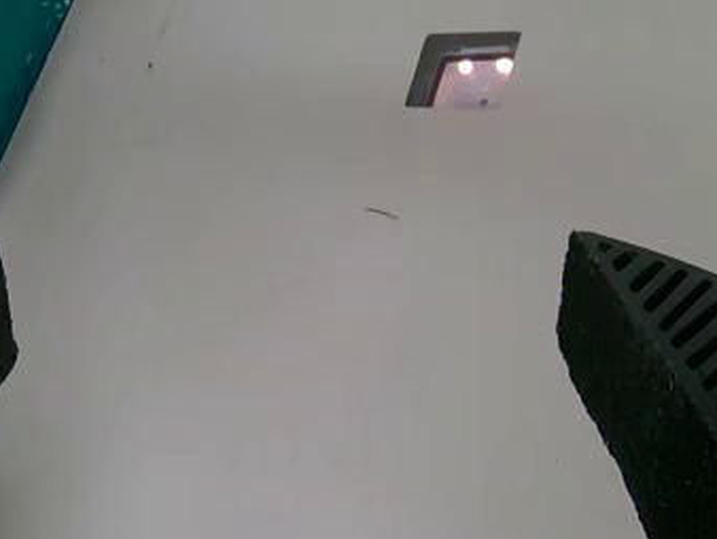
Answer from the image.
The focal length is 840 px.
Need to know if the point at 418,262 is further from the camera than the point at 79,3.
nope
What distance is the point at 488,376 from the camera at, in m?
0.42
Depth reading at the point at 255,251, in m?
0.52
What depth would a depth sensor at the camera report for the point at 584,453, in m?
0.38
